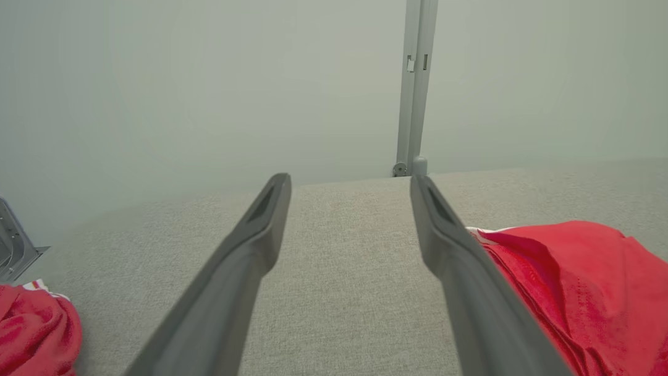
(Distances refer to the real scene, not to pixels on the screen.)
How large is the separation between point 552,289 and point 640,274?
0.09 m

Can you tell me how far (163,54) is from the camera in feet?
1.92

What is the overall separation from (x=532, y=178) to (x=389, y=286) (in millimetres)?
319

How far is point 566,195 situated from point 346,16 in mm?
497

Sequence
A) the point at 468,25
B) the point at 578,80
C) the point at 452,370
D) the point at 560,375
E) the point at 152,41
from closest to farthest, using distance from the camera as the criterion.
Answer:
1. the point at 560,375
2. the point at 452,370
3. the point at 152,41
4. the point at 468,25
5. the point at 578,80

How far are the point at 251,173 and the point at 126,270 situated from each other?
0.45 m

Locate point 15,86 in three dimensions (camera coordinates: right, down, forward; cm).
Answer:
(-63.9, -20.3, 57.8)

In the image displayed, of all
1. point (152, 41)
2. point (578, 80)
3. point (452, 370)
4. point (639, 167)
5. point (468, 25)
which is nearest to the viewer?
point (452, 370)

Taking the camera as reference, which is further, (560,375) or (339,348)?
(339,348)

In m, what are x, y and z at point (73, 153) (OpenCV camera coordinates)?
(-0.576, -0.077, 0.663)

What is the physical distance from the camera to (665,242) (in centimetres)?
30.7

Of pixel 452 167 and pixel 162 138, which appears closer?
pixel 162 138

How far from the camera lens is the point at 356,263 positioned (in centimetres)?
30.0

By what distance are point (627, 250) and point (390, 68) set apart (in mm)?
527

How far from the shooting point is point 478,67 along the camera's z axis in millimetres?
678

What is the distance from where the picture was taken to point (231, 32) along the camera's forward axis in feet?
1.90

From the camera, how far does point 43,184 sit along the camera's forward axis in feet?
2.27

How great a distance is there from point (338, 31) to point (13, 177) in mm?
802

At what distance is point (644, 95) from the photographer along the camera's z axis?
2.483 ft

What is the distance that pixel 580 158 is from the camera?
0.83 m

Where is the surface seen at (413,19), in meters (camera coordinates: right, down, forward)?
(0.168, -0.355, 0.608)

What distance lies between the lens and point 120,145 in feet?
2.19
